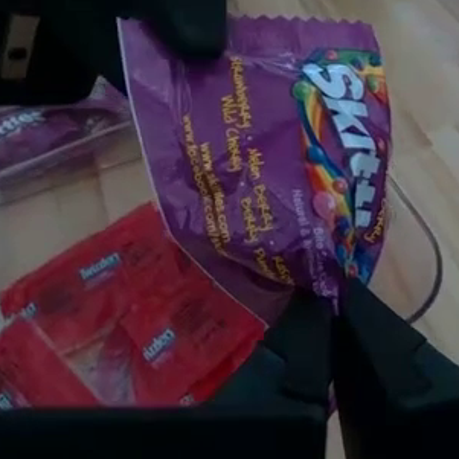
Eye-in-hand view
**Question:** What width must the gripper clear to close on the purple packet @ (261, 122)?
1) 4.8 centimetres
2) 7.1 centimetres
**Answer:** 1

**Question:** Need the farther of the purple packet @ (261, 122) and the red packet @ (17, 377) from the camera.
1) the red packet
2) the purple packet
**Answer:** 1

**Question:** Distance of the red packet @ (17, 377) relative to the purple packet @ (261, 122)?
1) 56.7 centimetres
2) 87.6 centimetres
3) 23.7 centimetres
4) 36.6 centimetres
**Answer:** 3

